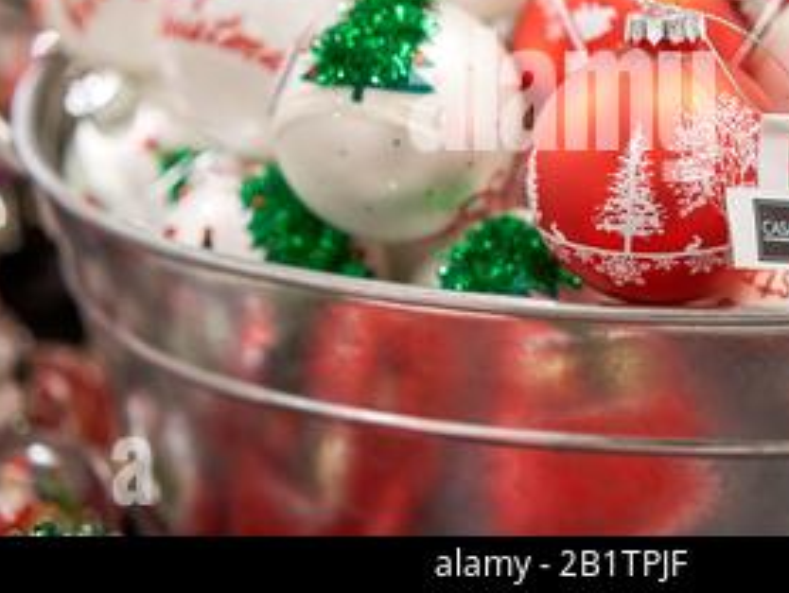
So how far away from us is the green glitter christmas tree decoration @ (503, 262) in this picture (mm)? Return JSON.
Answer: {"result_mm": 865}
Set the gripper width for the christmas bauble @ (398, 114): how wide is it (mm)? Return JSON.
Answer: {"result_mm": 78}
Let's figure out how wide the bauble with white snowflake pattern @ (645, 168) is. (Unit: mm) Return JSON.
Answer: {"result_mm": 90}
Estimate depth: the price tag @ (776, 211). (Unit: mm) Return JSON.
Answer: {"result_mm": 795}
